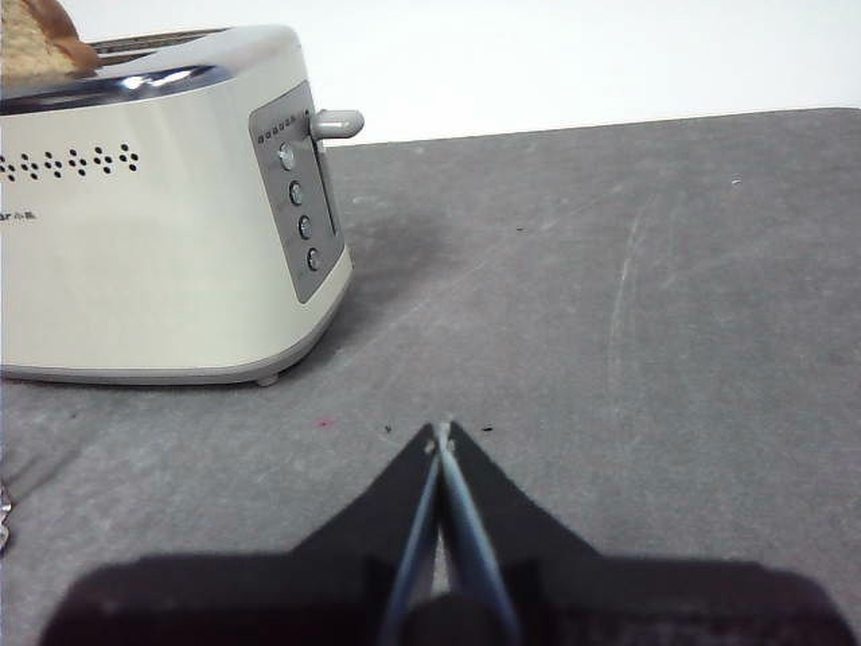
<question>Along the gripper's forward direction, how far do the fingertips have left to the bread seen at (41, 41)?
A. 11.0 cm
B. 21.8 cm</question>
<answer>B. 21.8 cm</answer>
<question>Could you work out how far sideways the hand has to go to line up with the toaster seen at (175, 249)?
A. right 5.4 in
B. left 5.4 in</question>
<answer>B. left 5.4 in</answer>
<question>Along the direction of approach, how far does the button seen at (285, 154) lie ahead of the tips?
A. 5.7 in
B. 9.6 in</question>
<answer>B. 9.6 in</answer>
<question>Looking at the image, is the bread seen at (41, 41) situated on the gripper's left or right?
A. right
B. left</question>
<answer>B. left</answer>
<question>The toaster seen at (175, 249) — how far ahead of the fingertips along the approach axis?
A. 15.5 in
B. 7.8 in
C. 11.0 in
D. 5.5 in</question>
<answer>B. 7.8 in</answer>
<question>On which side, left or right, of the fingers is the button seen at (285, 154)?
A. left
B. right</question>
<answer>A. left</answer>
